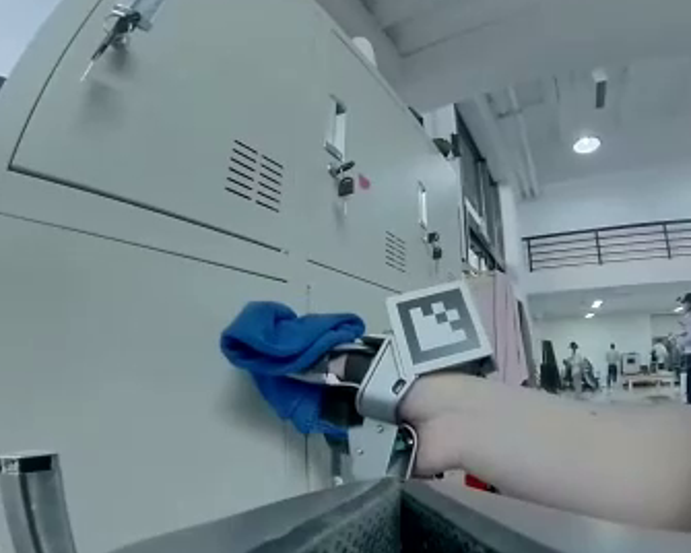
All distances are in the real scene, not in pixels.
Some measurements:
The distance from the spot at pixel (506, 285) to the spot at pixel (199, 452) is 151.7 centimetres.
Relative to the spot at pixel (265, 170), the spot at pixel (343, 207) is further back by 10.2 centimetres.
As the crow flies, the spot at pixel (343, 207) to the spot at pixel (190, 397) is 30.9 centimetres.
